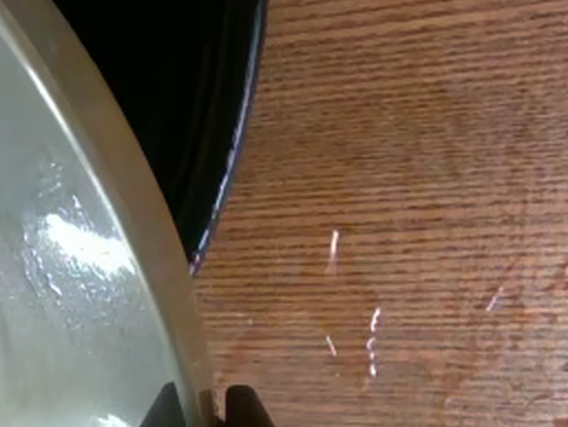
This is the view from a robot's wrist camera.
> Based on this photo, what's the distance between the spot at (370, 186) and the spot at (544, 155)? (in m) Roughly is fine.
0.04 m
> Estimate depth: the spot at (93, 394). (in m) Roughly is fine.
0.11 m
> distance from camera to the spot at (12, 180)? (in m) Roughly is fine.
0.10 m
> The spot at (109, 390) and the spot at (469, 410): how much farther off is the second one? (in m) Roughly is fine.
0.07 m
> what depth is the spot at (409, 346) at
(in m) Roughly is fine.
0.18 m
> Tell me the distance between the spot at (109, 390) and the spot at (12, 180). (in m) Roughly is fine.
0.04 m
